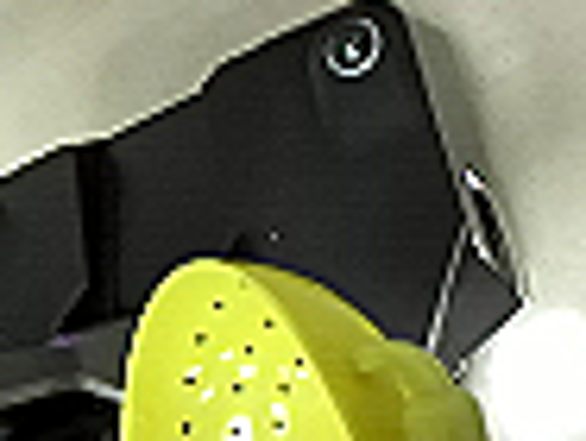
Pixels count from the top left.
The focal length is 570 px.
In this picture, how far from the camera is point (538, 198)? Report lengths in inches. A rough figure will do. I'd say 28 inches.
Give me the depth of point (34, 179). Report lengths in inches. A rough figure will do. Close to 28 inches.
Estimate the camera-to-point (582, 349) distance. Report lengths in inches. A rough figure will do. 27 inches, roughly.
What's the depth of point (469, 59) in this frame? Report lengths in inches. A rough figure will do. I'd estimate 30 inches.
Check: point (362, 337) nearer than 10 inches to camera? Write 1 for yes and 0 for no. 1
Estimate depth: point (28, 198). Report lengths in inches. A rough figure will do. Close to 28 inches.
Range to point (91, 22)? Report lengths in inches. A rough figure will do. 42 inches, roughly.
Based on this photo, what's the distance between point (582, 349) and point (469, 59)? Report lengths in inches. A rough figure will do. Roughly 16 inches.
